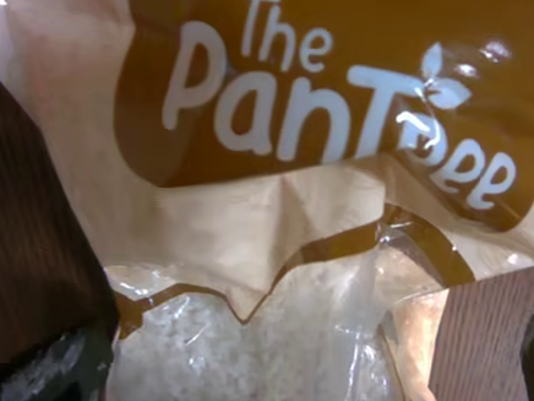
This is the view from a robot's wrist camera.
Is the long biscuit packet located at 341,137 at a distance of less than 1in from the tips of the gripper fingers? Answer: no
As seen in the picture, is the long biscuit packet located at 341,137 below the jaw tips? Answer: no
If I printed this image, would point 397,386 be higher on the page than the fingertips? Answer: no
